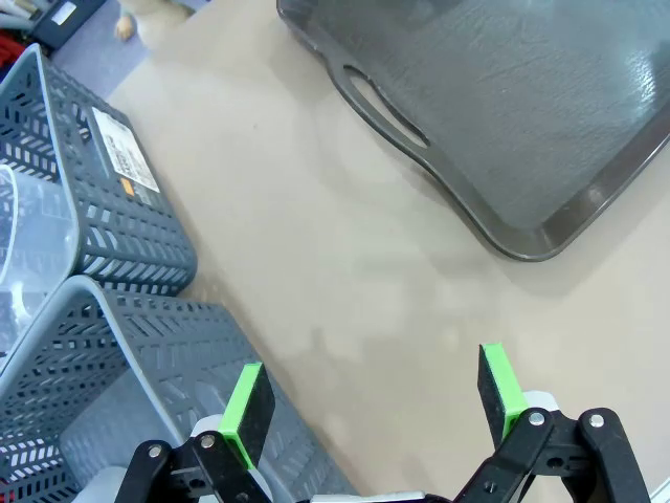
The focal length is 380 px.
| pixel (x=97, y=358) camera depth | 23 cm |
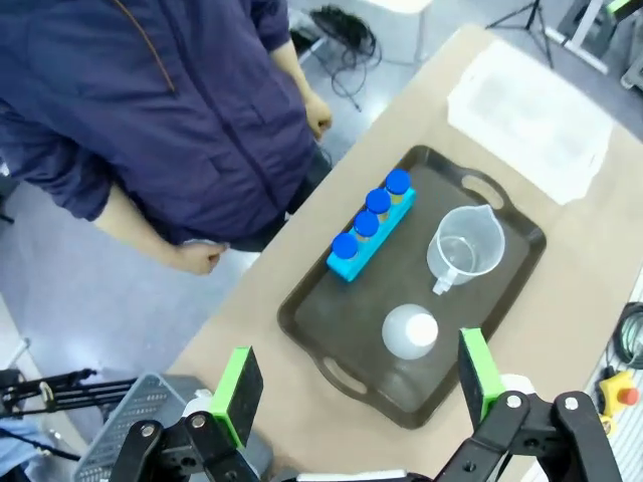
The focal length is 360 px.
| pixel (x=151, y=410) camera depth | 53 cm |
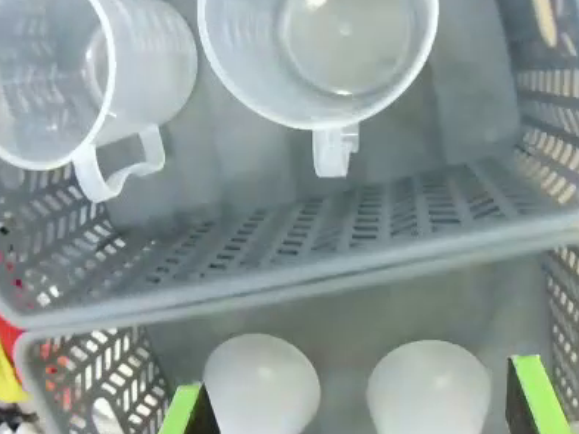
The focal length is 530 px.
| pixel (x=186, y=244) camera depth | 31 cm |
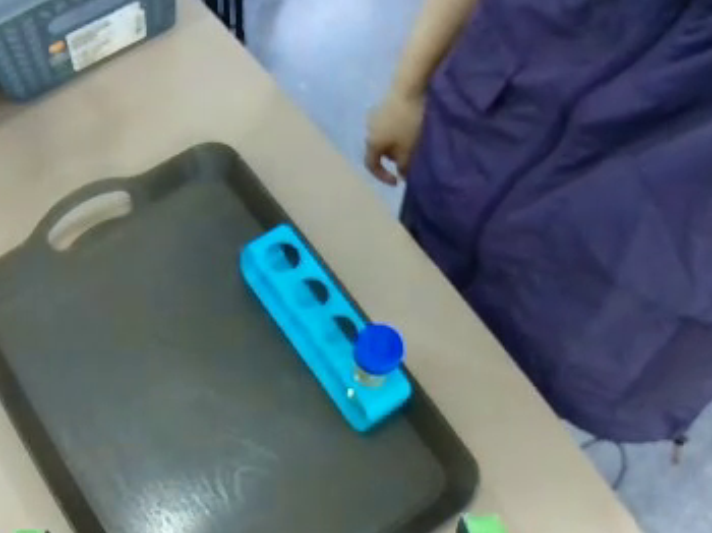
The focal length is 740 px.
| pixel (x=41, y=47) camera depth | 64 cm |
